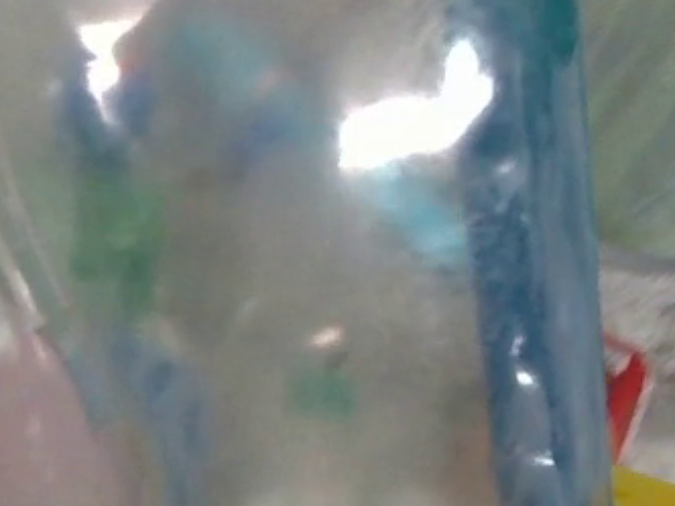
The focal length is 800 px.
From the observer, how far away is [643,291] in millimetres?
471

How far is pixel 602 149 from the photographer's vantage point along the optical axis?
16.47 inches

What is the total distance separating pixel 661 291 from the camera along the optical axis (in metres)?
0.477

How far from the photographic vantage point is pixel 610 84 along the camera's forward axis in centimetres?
39.4

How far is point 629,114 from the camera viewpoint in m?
0.399

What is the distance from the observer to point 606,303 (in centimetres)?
45.3

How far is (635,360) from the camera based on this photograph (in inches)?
13.46

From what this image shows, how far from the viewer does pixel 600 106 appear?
40.4 cm

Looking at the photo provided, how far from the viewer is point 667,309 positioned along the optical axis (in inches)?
18.39
